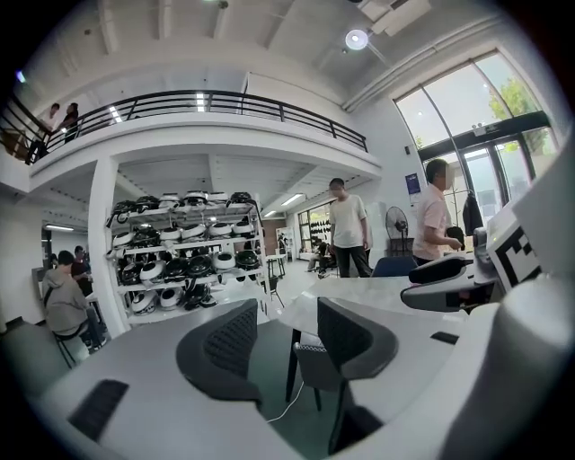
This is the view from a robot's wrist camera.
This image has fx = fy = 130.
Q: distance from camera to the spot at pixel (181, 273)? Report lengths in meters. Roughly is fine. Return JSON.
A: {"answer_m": 1.41}
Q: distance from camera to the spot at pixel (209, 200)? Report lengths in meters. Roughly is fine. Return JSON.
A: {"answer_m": 1.53}
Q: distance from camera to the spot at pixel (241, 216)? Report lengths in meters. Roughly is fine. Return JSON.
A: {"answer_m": 2.34}
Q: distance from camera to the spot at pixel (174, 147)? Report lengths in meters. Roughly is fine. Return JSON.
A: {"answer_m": 1.28}
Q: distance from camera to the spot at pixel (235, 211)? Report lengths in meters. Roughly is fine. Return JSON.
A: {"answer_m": 2.03}
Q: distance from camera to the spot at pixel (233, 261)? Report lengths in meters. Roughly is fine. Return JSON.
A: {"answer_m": 1.71}
